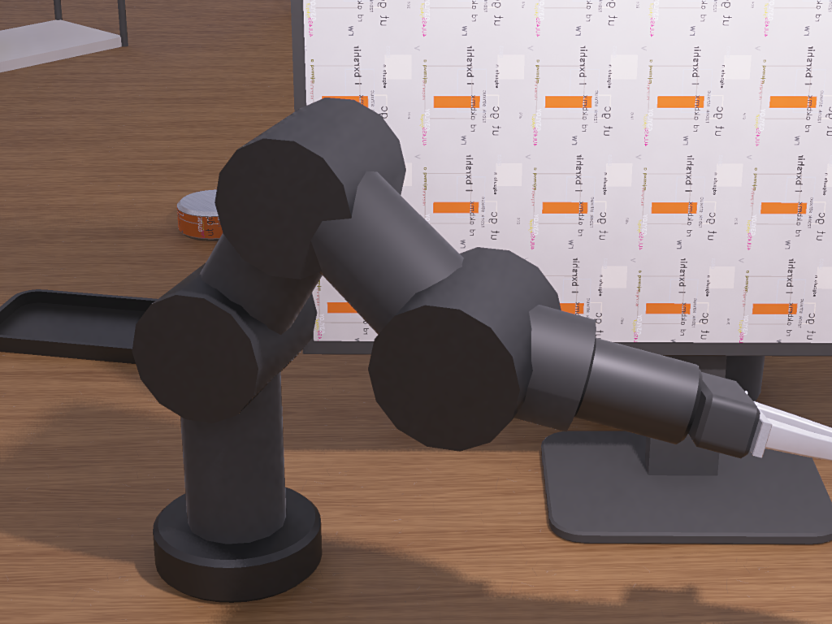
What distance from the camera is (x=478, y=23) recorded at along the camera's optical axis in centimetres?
114.9

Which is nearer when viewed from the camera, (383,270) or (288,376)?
(383,270)

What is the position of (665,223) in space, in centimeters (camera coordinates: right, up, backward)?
(18.4, 6.5, -120.4)

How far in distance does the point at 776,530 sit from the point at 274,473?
37.9cm

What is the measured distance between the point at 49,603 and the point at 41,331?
19.14 inches

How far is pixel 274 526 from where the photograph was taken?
1.167 metres

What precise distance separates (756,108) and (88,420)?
0.631 metres

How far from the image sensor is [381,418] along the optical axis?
1416 millimetres

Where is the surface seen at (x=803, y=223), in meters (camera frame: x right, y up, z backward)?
(0.287, 0.065, -1.202)

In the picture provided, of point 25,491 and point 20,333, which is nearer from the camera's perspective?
point 25,491

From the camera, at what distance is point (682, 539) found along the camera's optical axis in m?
1.215

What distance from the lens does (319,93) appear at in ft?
3.840

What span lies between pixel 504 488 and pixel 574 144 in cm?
29.1

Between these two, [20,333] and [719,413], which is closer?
[719,413]

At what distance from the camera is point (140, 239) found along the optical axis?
6.014ft

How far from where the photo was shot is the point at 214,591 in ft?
3.744

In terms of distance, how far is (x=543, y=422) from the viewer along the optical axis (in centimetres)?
98.1
